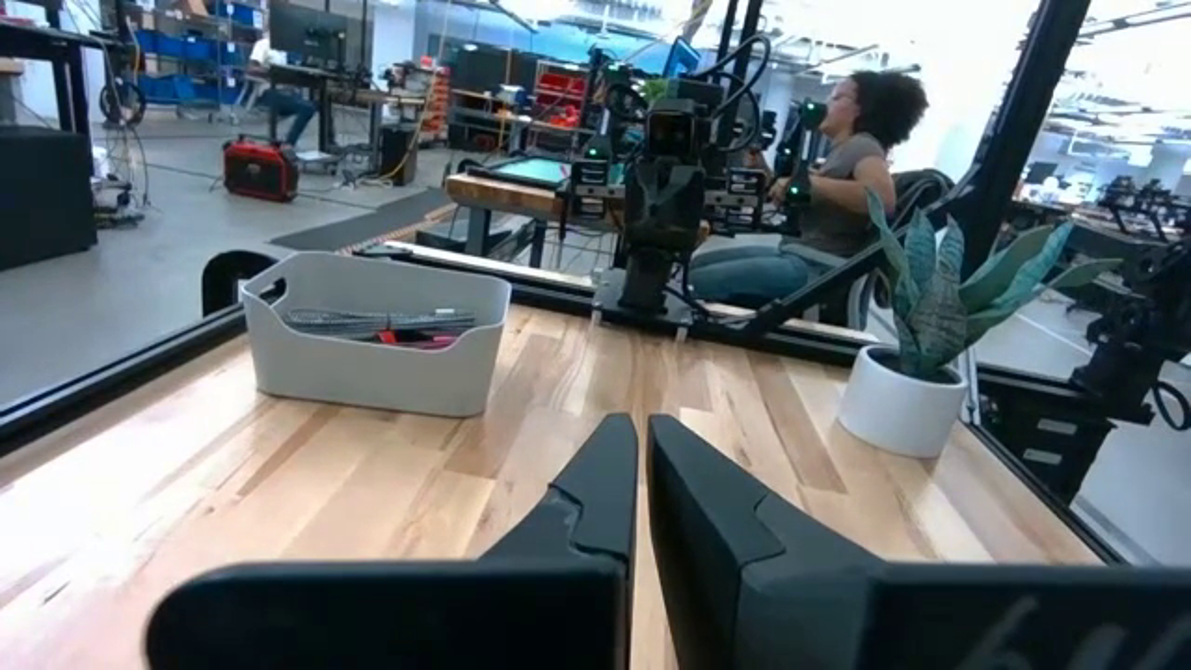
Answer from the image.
Edge to edge, the white bin spans 0.18 m.
The teal plant at [950, 309] lies at a distance from the white bin at [317, 369] of about 0.52 m.
